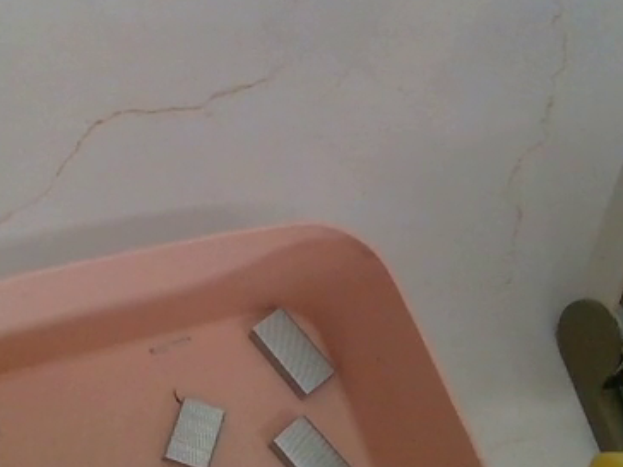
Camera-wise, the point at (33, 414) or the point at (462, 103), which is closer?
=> The point at (33, 414).
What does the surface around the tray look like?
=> It is a pale, whitish surface with thin brownish, marble-like veins.
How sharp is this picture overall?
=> Slightly soft and grainy
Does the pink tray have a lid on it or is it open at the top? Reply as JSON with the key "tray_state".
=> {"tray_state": "open"}
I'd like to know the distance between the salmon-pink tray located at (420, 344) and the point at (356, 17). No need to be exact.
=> 7 inches.
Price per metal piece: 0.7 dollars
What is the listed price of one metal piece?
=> 0.7 dollars
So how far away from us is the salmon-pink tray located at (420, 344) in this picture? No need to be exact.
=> 7 inches.
